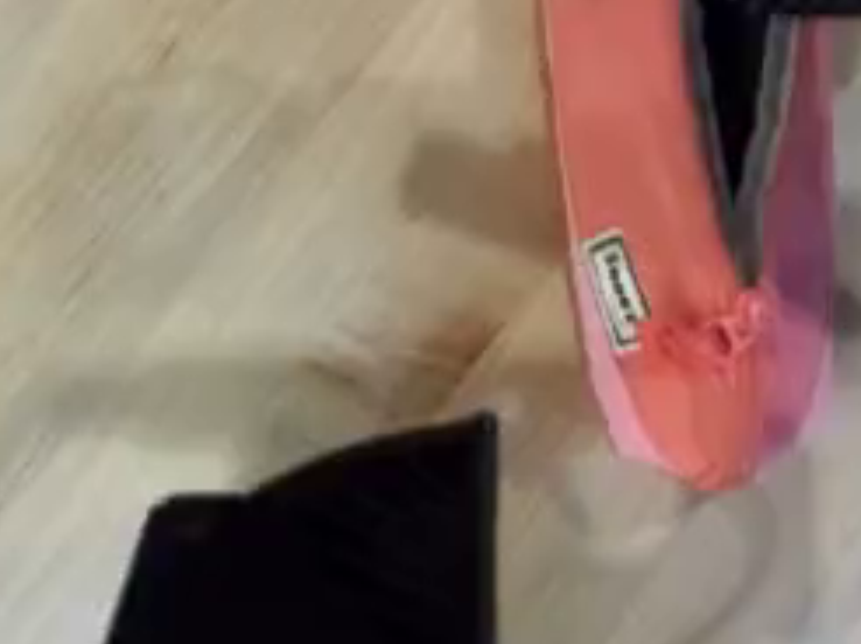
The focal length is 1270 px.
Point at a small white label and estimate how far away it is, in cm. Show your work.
Location: (624, 306)
Edges: (599, 235), (635, 344)
Span in pixels = sqrt((635 - 599)^2 + (344 - 235)^2) = 115 px
True span ≈ 3.5 cm
Distance = focal length * true span / span in pixels = 1270 * 3.5 / 115 = 38.7 cm
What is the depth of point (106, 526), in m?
0.410
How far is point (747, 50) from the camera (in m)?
0.353
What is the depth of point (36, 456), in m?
0.410
